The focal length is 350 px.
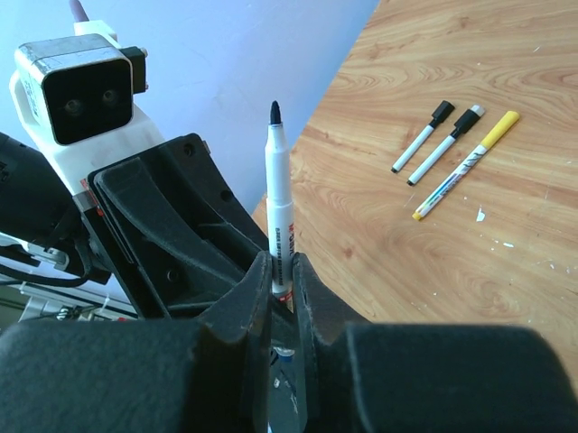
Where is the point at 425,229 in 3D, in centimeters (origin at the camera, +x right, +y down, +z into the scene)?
(15.1, 1.7, 37.9)

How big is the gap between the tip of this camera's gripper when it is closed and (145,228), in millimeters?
60

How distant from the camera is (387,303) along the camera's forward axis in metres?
0.377

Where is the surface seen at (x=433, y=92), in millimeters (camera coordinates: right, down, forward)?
(195, -162, 463)

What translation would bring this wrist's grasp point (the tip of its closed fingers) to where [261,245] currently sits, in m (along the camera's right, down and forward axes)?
(-0.006, -0.004, 0.025)

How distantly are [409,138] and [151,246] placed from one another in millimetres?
387

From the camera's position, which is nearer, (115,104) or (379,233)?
(115,104)

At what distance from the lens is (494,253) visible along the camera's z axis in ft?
1.008

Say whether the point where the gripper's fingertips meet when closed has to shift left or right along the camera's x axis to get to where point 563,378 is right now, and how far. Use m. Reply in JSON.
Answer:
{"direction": "right", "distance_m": 0.031}

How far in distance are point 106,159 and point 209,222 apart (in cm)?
6.3

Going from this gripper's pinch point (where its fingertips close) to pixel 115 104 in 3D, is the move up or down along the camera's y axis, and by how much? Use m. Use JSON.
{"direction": "up", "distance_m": 0.075}

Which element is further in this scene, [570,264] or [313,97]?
[313,97]

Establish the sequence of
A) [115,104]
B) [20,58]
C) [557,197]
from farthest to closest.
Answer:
1. [557,197]
2. [115,104]
3. [20,58]

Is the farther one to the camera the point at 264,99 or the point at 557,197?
the point at 264,99

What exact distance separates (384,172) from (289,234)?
368 millimetres

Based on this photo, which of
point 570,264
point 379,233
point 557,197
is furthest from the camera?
point 379,233

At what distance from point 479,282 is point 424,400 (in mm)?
323

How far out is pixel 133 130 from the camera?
190mm

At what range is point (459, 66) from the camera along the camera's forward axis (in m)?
0.446

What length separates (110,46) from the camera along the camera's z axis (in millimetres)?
164

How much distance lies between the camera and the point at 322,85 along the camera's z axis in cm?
78.6

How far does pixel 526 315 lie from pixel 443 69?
34.0cm

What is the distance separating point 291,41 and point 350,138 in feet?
0.979

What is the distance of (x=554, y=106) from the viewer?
12.61 inches

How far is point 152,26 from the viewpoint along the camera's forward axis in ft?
2.112

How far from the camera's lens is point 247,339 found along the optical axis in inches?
2.46

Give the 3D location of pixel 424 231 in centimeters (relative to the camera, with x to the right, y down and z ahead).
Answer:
(15.0, 1.9, 37.9)
